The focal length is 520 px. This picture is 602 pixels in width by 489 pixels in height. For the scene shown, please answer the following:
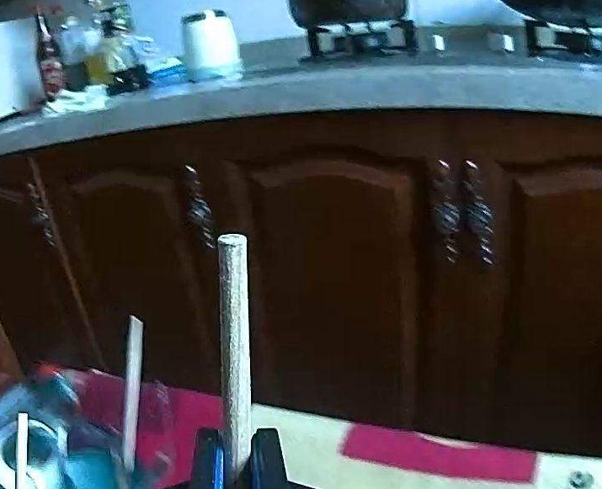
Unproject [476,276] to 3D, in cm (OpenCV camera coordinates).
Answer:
(25.9, 4.1, 73.2)

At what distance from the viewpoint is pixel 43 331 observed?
120.9 cm

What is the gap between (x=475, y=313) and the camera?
75.7cm

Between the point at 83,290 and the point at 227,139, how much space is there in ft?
1.765

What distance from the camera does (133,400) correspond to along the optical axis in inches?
12.31

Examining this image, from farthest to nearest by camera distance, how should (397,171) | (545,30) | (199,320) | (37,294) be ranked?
(37,294) > (199,320) > (545,30) > (397,171)

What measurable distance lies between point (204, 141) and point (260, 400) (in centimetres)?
52.8

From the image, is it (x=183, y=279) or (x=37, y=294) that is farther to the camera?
(x=37, y=294)

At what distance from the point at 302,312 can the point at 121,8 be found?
28.71 inches

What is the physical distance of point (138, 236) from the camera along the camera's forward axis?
0.942 meters

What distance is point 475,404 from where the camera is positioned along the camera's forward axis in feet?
2.709

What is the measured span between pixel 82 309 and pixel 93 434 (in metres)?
0.853

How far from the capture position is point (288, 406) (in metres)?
0.992

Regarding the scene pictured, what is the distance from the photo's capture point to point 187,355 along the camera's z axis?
103.6 centimetres

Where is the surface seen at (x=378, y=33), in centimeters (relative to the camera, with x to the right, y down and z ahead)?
(15.2, -39.3, 90.5)

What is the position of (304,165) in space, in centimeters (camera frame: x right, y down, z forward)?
(0.6, -11.7, 76.2)

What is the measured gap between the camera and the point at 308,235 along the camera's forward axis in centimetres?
81.0

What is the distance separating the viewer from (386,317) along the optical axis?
82.2 centimetres

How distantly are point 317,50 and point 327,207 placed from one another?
14.34 inches

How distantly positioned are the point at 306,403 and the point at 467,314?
1.246 ft

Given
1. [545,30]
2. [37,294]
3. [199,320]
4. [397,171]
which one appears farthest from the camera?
[37,294]

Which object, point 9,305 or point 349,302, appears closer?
point 349,302

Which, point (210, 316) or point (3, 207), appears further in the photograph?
point (3, 207)
